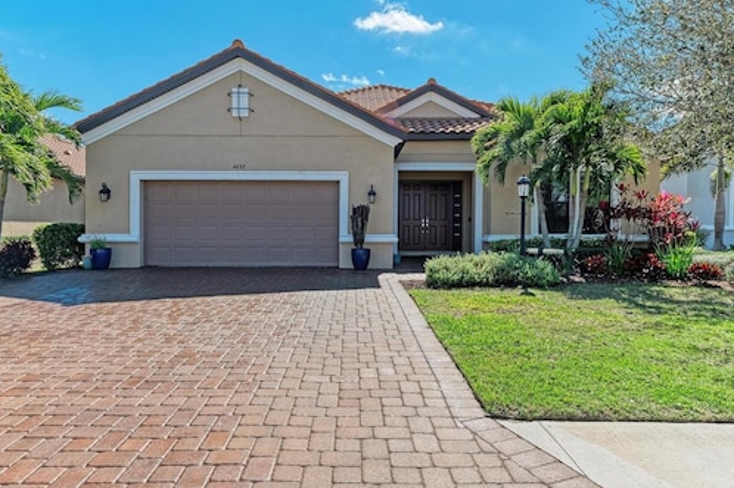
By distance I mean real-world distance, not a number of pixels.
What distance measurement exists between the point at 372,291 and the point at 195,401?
5.74m

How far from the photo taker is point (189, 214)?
1257cm

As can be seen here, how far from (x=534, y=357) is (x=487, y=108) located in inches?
543

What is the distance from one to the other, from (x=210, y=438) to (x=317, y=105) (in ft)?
33.7

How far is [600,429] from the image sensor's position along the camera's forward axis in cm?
359

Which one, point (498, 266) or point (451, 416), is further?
point (498, 266)

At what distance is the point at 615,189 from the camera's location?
14.3m

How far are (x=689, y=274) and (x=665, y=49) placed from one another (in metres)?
5.24

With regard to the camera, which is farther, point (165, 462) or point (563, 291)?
point (563, 291)

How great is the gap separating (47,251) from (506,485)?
13.4 m

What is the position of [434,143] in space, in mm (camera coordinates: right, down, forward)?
(2175, -3288, 14442)

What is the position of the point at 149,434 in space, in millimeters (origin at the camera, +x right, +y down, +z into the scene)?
(-1681, 1463, 3415)

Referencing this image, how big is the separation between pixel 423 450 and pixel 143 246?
11511 millimetres

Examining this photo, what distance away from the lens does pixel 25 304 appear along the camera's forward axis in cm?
790

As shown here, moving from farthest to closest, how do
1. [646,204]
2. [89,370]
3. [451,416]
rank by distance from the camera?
[646,204]
[89,370]
[451,416]

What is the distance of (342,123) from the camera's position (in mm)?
12290

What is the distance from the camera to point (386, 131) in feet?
40.1

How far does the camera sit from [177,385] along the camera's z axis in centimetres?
437

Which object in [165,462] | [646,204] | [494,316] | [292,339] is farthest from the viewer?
[646,204]

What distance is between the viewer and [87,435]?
338 cm

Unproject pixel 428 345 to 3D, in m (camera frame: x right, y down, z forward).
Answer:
(0.78, 1.30, 5.75)

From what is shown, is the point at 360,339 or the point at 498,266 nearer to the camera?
the point at 360,339

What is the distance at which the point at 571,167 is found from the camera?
11020mm
